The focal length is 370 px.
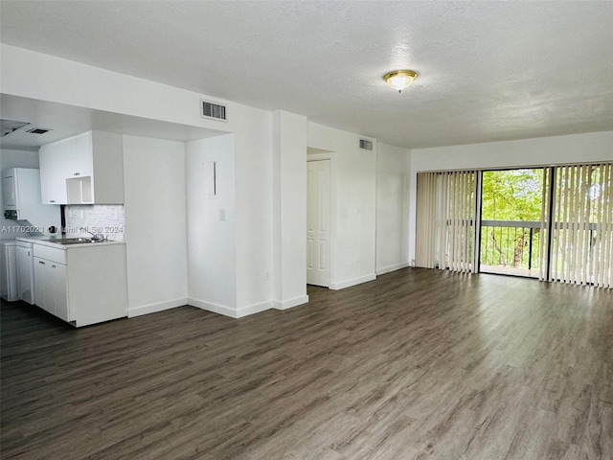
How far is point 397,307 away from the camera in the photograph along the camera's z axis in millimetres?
5387

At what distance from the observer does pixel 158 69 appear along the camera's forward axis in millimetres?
3502

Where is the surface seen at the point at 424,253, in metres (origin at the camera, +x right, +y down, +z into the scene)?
(2.75, 0.55, 8.71)

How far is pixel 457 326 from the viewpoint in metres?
4.51

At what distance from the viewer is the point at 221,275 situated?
4.98 m

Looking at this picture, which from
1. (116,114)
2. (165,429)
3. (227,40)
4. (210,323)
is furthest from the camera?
(210,323)

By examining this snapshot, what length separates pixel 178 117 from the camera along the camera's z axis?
13.5 ft

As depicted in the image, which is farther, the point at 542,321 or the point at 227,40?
the point at 542,321

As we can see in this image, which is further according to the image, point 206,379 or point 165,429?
point 206,379

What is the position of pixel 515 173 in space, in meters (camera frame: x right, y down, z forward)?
(5.14, -1.38, 9.18)

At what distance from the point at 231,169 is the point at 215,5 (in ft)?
8.11

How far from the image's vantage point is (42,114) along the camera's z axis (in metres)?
3.64

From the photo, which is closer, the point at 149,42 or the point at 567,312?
the point at 149,42

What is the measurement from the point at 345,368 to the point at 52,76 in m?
3.61

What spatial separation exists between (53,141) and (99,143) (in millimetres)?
1427

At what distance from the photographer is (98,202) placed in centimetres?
458

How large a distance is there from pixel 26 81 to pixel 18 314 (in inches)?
137

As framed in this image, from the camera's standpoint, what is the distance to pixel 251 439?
236 centimetres

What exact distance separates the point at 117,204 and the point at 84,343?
1.77 meters

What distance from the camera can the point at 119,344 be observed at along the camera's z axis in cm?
396

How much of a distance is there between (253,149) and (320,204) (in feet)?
6.45

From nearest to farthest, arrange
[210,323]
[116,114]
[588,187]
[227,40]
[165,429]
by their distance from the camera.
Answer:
[165,429]
[227,40]
[116,114]
[210,323]
[588,187]

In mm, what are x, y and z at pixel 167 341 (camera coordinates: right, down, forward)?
(-1506, 1206, 4043)
